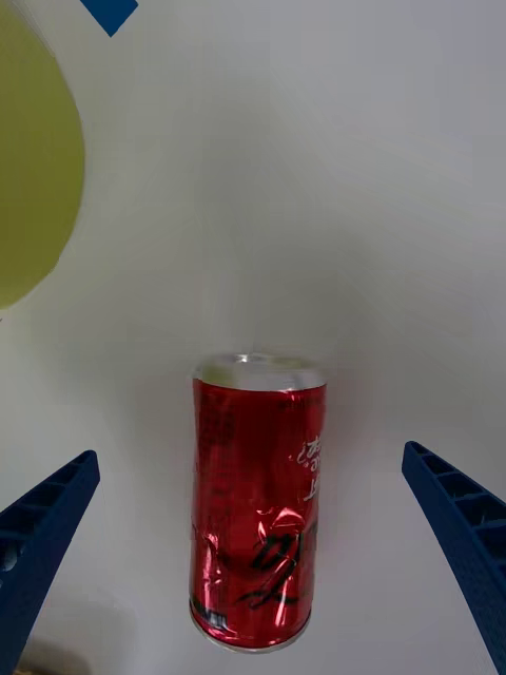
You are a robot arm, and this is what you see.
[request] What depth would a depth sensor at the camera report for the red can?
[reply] The camera is 14.6 centimetres from the red can.
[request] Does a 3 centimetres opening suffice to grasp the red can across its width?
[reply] No
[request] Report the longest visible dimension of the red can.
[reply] Maybe 11.5 centimetres.
